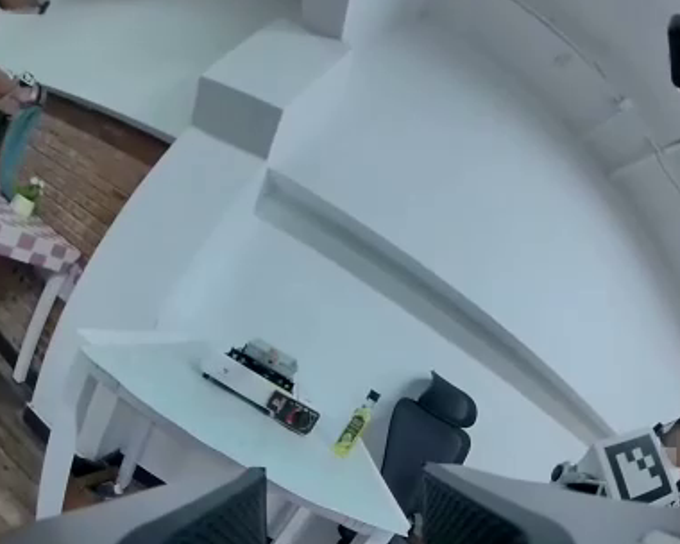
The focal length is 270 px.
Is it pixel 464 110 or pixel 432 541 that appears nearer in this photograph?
pixel 432 541

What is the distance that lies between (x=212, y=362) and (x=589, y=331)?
1.657m

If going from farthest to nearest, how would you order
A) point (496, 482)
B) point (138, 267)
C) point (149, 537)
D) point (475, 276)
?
point (475, 276)
point (138, 267)
point (496, 482)
point (149, 537)

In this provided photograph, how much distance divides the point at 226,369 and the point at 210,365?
0.043m

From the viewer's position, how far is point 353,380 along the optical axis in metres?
1.035

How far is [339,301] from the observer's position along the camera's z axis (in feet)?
3.655

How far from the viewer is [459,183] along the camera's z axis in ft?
3.793

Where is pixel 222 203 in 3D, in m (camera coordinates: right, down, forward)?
(-0.430, -0.267, 0.981)

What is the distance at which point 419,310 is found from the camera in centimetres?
113.9

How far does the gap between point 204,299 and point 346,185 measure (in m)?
0.731

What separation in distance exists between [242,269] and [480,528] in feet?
3.785

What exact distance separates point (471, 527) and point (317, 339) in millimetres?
1049

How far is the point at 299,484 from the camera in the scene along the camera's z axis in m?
0.371

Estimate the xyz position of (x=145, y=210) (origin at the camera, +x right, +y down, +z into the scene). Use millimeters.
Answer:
(-743, -269, 944)

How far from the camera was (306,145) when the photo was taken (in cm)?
111.9

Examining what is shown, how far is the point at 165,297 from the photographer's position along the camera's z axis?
0.872 m

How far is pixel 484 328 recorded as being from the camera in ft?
3.677

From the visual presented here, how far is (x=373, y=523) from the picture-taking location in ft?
1.135

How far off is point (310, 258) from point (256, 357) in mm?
551

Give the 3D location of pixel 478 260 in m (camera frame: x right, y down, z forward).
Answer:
(0.573, -0.066, 1.064)

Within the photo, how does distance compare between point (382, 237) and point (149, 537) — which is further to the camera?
point (382, 237)

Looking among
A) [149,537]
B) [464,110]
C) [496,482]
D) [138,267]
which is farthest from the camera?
[464,110]

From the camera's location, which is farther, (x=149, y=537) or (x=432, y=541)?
(x=432, y=541)
